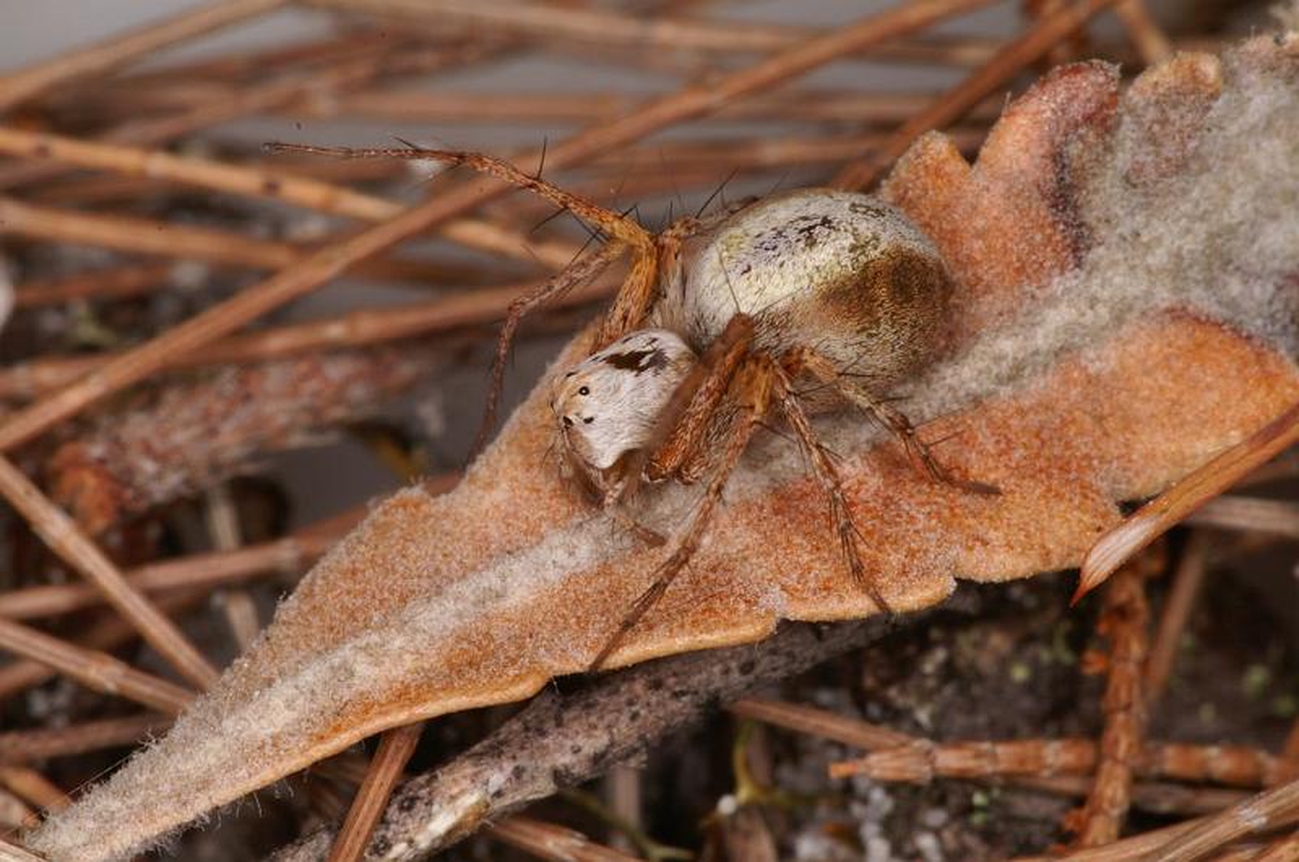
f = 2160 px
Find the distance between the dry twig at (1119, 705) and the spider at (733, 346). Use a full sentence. The dry twig at (1119, 705) and the spider at (733, 346) sit about 0.6 inches from each other.
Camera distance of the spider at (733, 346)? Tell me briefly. The spider at (733, 346) is at a depth of 2.0 inches.
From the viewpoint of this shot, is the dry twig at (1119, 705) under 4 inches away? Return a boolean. True
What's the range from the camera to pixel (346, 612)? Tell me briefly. The picture puts pixel (346, 612) at a depth of 2.0 inches.
